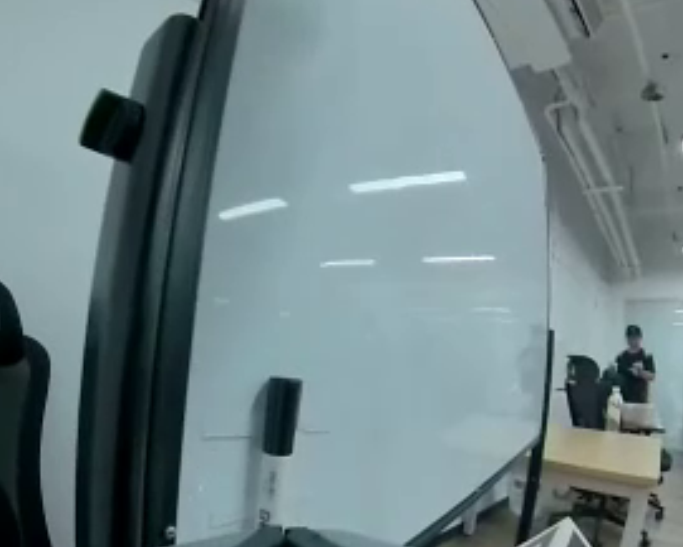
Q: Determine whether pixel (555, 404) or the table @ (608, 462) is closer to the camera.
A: table @ (608, 462)
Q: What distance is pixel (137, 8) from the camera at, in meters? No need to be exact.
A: 0.98
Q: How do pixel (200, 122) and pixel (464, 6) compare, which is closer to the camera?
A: pixel (200, 122)
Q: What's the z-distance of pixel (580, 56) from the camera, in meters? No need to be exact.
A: 2.86
